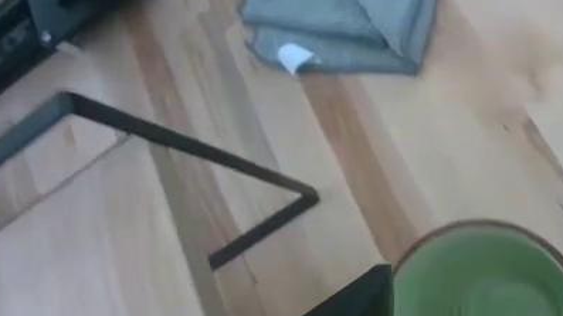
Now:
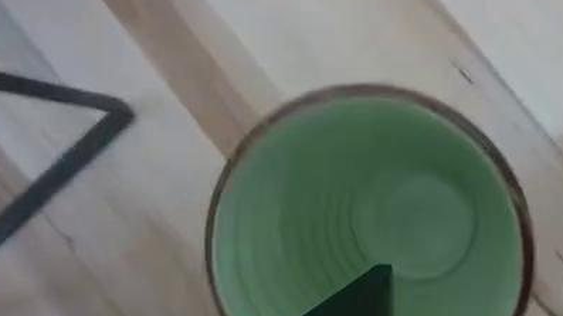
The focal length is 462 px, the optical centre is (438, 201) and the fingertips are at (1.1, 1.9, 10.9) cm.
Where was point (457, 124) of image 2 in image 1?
[551, 253]
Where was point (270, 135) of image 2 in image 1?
[423, 250]
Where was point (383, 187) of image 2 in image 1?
[491, 289]
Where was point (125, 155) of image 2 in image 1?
[308, 226]
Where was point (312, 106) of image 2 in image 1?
[455, 231]
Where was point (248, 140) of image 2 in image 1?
[408, 253]
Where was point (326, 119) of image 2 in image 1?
[463, 240]
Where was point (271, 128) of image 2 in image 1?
[425, 245]
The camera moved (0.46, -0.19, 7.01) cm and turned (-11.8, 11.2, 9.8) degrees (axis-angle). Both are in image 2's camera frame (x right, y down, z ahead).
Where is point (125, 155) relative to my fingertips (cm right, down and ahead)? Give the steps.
Match in image 1: (308, 226)
Lens distortion: small
Corrected for the turn = (308, 226) rotated by (11.8, -11.2, -9.8) degrees = (201, 161)
Disparity in x = 201 − 125 = 76 px
Pixels from centre = 201 − 438 = -237 px
Depth = (focal length × move right − pixels from centre × move ahead) / disparity = (462 × 0.46 − (-237) × 7.01) / 76 = (212.52 − (-1661.37)) / 76 = 1873.89 / 76 = 24.7 cm
Right of the camera ≈ -17.0 cm
Down from the camera ≈ -2.5 cm
Offset = (right, down, depth) − fingertips = (-17.0, -2.5, 24.7) − (1.1, 1.9, 10.9) = (-18.1, -4.4, 13.8) cm
Would the fingertips close on that exact spot? no
